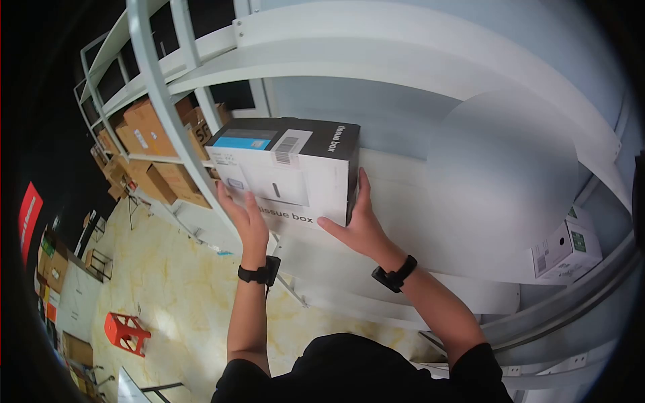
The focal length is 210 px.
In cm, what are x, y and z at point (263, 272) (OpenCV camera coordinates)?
(-14.6, 14.2, 39.5)

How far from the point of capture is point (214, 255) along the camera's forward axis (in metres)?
1.757

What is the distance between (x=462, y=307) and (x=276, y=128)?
488 millimetres

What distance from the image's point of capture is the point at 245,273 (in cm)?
37.2

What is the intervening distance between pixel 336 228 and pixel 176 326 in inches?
75.06

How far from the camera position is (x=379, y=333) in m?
1.209

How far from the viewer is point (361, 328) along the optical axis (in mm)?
1212

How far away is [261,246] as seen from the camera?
38.3cm

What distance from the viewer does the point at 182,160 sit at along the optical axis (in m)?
0.319

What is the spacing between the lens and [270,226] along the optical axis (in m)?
0.489

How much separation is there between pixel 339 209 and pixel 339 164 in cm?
11.1

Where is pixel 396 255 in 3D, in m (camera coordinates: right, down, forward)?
(0.113, 0.092, 0.352)

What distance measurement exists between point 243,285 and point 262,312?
0.237 ft

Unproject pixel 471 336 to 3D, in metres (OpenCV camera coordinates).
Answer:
(0.253, 0.243, 0.257)

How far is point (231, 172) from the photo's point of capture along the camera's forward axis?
0.383 metres

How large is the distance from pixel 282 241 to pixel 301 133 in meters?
0.604

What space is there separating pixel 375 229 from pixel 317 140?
0.184 m

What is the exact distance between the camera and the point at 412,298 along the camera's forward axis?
335 mm
